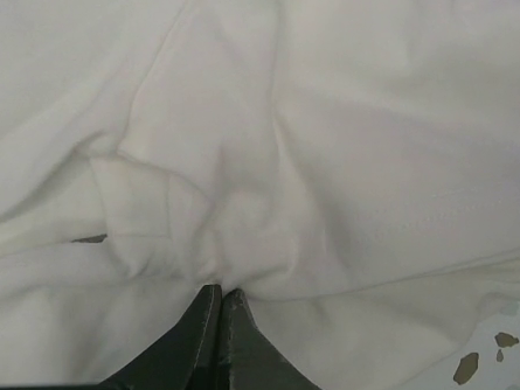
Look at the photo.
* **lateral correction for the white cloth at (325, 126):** Right.
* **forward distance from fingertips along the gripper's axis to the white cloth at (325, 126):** 40 mm.
